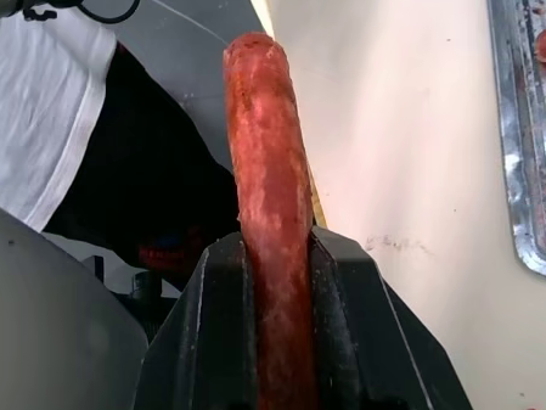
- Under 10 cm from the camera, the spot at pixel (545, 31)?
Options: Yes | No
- No
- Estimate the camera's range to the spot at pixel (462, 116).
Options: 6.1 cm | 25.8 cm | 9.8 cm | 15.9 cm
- 25.8 cm
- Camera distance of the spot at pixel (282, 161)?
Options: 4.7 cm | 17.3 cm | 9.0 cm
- 9.0 cm
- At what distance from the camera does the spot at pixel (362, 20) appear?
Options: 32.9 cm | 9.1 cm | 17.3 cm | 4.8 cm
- 32.9 cm
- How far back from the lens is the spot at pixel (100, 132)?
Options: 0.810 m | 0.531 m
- 0.531 m
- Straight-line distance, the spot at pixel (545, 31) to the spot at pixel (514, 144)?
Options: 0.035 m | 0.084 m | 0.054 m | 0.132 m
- 0.054 m
